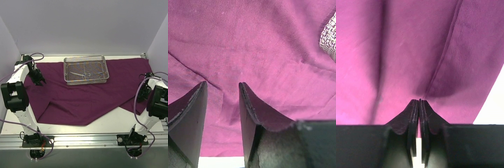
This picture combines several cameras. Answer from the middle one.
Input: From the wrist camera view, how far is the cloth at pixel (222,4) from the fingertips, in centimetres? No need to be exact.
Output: 7 cm
